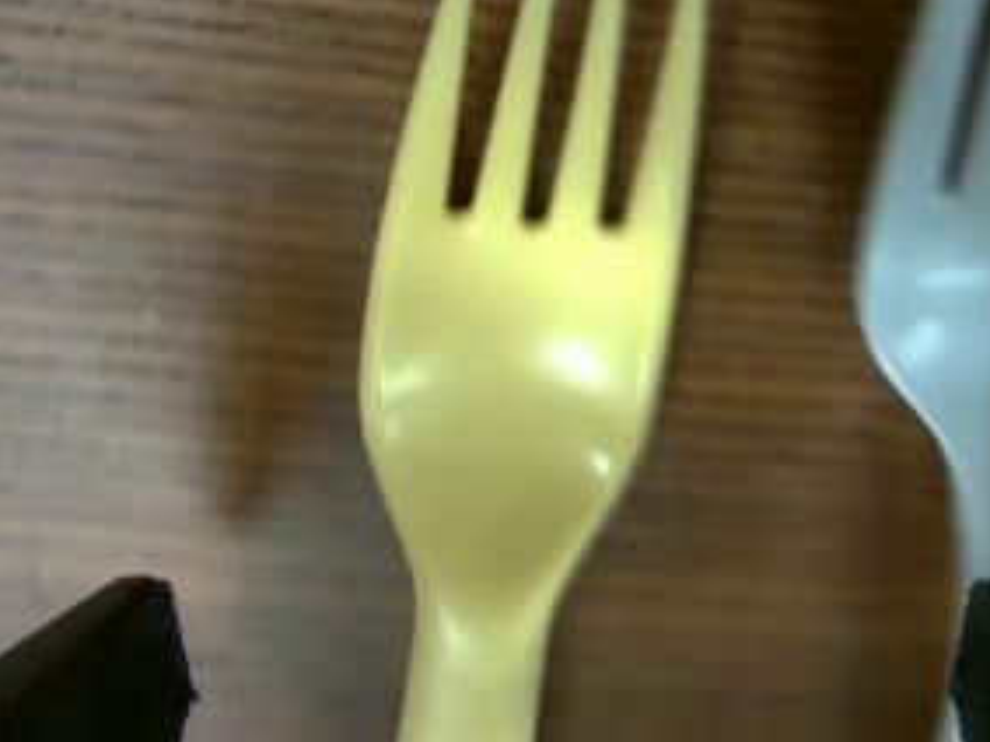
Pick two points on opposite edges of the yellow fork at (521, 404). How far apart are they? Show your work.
True size ≈ 2.5 cm
Opposite edges: (360, 378), (653, 426)
Apparent size = √((653 - 360)² + (426 - 378)²) = 297 px
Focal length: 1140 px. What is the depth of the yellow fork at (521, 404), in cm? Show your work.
Depth = focal length × true size / apparent size = 1140 × 2.5 / 297 = 9.6 cm
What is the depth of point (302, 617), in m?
0.112
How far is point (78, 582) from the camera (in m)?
0.108
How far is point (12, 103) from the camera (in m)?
0.089
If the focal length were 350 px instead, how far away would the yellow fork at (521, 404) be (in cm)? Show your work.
Depth = focal length × true size / apparent size = 350 × 2.5 / 297 = 2.9 cm
